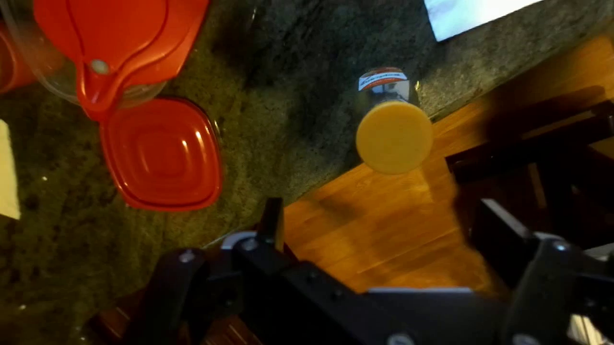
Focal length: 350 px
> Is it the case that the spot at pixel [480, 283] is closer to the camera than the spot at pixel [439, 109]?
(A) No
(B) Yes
A
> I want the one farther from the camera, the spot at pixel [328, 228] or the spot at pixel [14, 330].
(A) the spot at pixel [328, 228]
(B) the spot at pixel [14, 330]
A
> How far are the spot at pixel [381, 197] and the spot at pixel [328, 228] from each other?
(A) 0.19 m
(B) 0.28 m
B
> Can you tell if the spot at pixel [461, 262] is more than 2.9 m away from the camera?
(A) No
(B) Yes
A
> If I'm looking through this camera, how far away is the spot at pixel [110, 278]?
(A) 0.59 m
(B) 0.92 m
A
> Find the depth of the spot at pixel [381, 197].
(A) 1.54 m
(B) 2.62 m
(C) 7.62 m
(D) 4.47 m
A
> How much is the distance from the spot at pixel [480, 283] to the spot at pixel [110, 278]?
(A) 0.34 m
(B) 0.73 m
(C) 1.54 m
C
